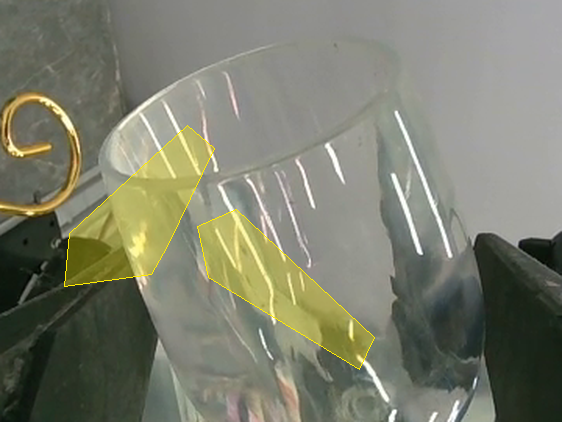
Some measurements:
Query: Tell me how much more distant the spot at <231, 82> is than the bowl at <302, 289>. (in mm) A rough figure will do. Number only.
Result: 36
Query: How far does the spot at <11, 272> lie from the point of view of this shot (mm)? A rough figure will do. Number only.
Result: 561
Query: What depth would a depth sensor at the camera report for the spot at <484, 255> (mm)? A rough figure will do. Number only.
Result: 130
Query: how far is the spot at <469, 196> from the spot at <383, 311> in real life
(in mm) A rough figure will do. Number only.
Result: 647
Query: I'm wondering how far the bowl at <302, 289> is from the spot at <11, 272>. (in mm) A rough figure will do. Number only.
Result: 516
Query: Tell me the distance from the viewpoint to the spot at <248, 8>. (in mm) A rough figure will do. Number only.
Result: 703
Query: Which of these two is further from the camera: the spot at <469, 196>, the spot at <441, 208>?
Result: spot at <469, 196>
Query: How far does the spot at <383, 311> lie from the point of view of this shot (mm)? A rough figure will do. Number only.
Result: 111
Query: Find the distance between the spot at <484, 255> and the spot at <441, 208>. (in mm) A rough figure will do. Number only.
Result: 23
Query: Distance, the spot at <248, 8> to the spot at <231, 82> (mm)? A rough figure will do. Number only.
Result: 600
